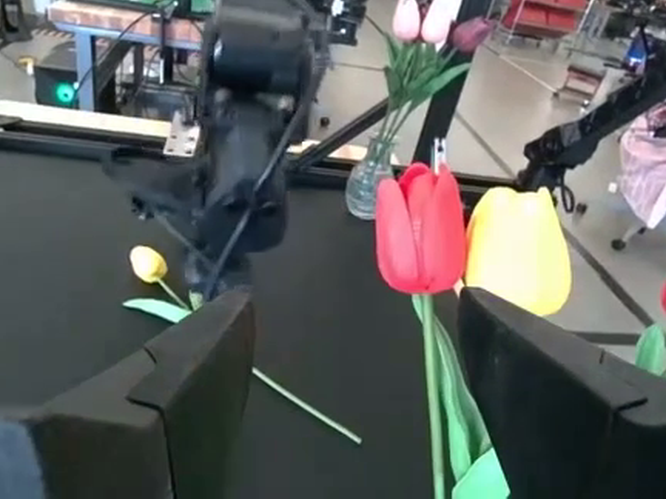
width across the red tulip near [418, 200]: 0.030 metres
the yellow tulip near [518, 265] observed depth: 0.164 metres
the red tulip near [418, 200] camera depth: 0.169 metres
